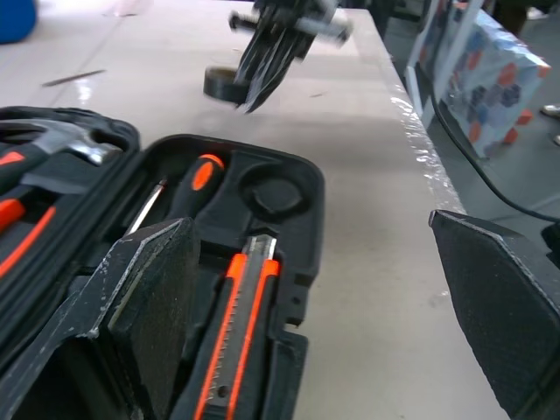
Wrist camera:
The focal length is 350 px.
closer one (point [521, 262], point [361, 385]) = Point [521, 262].
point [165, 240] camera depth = 8 cm.
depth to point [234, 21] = 27 cm.
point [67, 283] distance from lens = 18 cm.
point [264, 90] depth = 27 cm.
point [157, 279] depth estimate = 7 cm.
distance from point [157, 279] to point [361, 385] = 15 cm.
